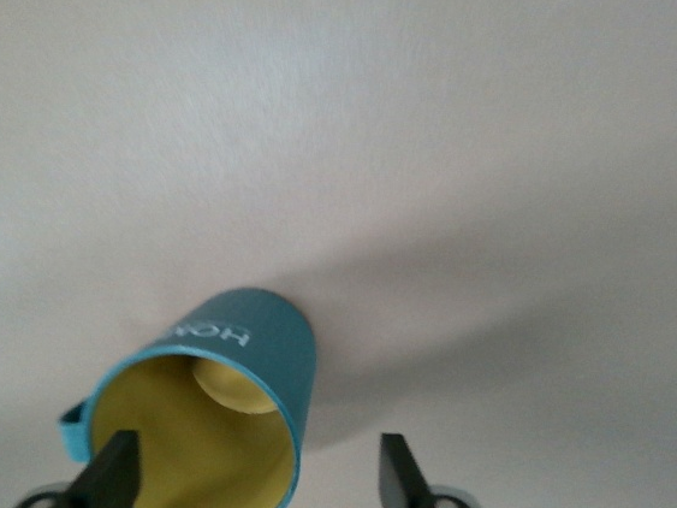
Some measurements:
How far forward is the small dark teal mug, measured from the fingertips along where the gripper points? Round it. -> 0.09 m.
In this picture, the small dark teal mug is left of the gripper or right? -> Left.
